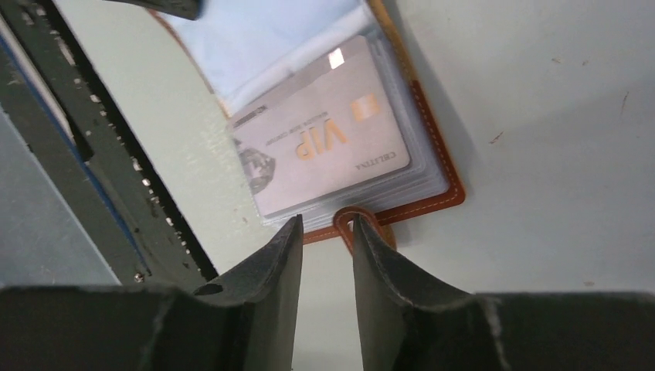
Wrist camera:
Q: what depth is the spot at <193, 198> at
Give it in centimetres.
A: Looks like 23.1 cm.
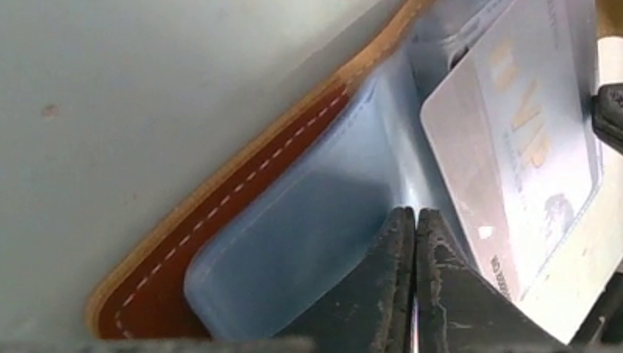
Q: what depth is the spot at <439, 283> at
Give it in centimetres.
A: Looks like 9.7 cm.
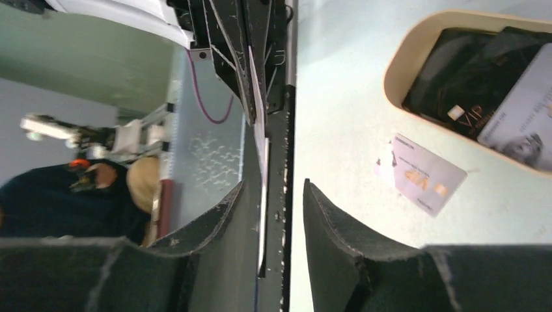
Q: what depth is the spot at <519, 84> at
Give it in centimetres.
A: Looks like 21.9 cm.
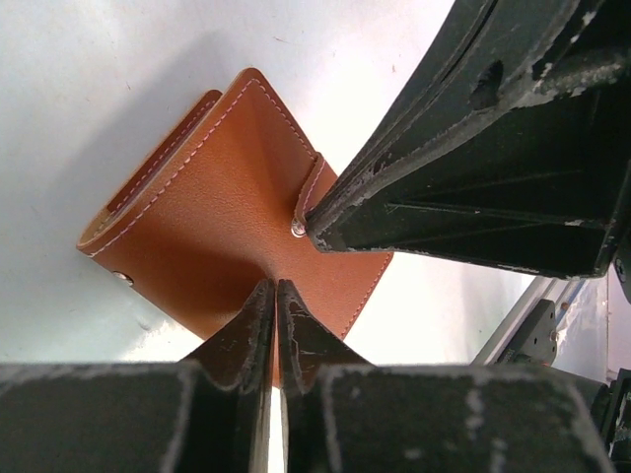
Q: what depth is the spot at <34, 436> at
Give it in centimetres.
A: Looks like 2.9 cm.
